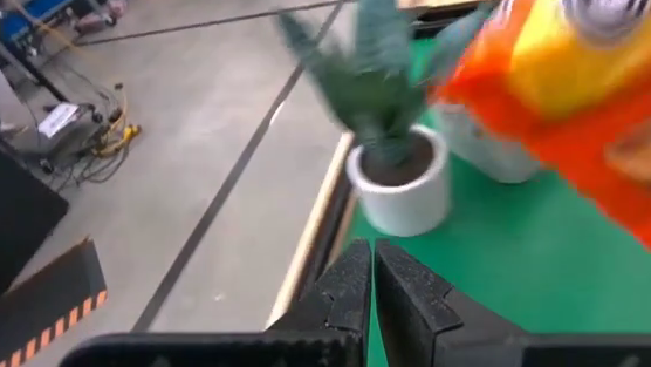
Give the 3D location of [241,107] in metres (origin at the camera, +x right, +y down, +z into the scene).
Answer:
(-0.516, -0.470, 2.364)

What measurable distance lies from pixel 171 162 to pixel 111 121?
93.0 cm

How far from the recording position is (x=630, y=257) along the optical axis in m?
0.310

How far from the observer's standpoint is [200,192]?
1.932 meters

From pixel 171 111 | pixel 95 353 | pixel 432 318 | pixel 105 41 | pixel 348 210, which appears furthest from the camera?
pixel 105 41

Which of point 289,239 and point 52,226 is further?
point 52,226

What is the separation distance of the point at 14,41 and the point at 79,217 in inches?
62.64

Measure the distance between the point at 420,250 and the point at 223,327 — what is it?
1.184m

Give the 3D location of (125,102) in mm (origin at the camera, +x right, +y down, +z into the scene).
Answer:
(-1521, -616, 2929)

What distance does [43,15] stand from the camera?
3.920m

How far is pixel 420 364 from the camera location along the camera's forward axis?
0.063 metres

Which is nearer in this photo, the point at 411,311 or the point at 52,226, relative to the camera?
the point at 411,311

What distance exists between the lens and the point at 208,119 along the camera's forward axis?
2394mm

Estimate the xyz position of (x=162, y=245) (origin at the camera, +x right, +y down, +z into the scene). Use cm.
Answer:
(-75.2, 28.6, 176.3)

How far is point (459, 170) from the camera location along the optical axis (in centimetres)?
43.1

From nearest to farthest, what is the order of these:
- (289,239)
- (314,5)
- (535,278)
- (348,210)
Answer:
(535,278)
(348,210)
(289,239)
(314,5)

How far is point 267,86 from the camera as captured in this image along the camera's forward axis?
2432 millimetres

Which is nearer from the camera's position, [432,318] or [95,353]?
[95,353]

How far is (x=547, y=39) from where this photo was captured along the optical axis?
0.414ft

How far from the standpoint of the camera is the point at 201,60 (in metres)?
3.026

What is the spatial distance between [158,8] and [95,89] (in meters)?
1.640

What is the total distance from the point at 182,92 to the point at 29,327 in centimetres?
170.8

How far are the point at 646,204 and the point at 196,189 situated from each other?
1.976 meters
